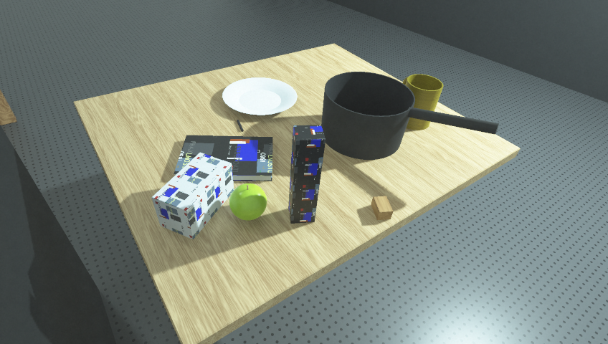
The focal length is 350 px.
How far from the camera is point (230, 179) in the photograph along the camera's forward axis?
65.4 cm

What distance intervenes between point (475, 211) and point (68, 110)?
7.861 ft

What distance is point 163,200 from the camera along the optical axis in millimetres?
558

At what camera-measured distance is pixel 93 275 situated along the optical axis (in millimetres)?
1354

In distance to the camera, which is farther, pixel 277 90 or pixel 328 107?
pixel 277 90

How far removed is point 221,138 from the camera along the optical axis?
2.563 feet

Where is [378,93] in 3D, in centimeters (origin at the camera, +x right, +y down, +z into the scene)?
(18.6, -19.5, 87.9)

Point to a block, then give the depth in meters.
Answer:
[381,208], 0.646 meters

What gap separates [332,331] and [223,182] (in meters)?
0.868

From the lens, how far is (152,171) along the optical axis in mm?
709

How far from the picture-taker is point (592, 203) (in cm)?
186.1

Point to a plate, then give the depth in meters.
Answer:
(259, 96), 0.953 meters

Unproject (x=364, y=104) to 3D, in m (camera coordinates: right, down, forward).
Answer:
(0.156, -0.173, 0.910)

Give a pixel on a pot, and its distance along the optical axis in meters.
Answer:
(378,101), 0.891 meters

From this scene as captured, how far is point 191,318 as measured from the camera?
0.493m

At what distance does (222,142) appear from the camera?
770mm

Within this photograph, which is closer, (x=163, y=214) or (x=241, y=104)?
(x=163, y=214)

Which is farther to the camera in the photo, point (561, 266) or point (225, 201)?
point (561, 266)

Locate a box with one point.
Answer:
[305,172]

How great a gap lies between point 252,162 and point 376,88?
0.371 m

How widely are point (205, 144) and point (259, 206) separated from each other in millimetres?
242
